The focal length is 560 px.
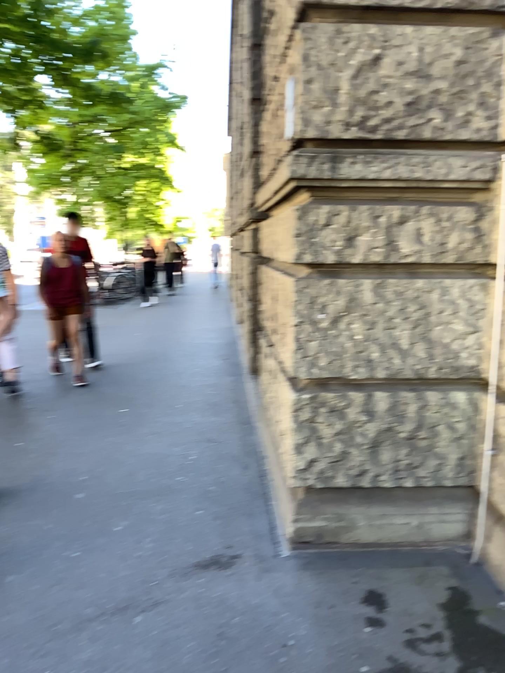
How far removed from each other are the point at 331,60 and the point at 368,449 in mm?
1665

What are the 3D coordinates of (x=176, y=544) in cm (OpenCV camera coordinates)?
(-36, 97, 260)

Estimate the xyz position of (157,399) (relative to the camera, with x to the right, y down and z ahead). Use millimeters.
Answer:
(-853, 580, 4988)

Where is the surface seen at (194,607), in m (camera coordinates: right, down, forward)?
(-0.23, 1.05, 2.16)

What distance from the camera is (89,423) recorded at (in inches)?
170

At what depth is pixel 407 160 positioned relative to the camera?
7.62 feet

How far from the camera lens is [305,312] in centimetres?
242

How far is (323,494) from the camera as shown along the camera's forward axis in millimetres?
2584

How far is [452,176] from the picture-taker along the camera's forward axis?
2334mm

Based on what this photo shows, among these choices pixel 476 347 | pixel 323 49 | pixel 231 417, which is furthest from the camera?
pixel 231 417

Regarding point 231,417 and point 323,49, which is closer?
point 323,49

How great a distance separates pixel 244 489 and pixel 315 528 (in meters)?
0.70

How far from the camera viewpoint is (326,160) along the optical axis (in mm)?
2311

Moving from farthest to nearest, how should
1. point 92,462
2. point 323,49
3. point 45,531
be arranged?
point 92,462 > point 45,531 > point 323,49

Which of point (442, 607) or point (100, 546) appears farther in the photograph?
point (100, 546)

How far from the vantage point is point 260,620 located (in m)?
2.09

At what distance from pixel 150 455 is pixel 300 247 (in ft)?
6.50

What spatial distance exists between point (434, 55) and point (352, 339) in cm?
121

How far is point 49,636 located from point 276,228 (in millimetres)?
1798

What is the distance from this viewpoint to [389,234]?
7.80 feet

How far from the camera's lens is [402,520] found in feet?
8.55

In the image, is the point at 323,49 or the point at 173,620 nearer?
the point at 173,620

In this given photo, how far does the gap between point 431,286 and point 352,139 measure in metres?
0.71
